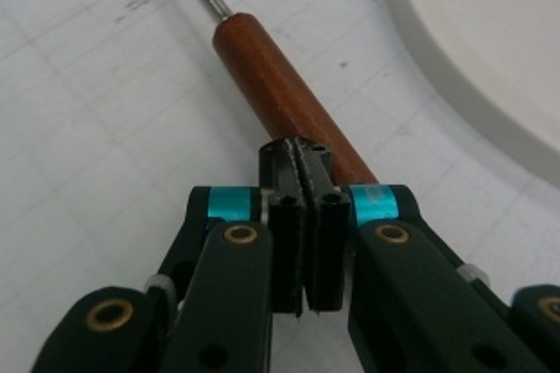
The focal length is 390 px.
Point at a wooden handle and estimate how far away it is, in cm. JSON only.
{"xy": [277, 78], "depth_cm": 12.0}
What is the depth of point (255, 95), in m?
0.122
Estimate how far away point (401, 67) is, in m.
0.138
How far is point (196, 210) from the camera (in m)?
0.078
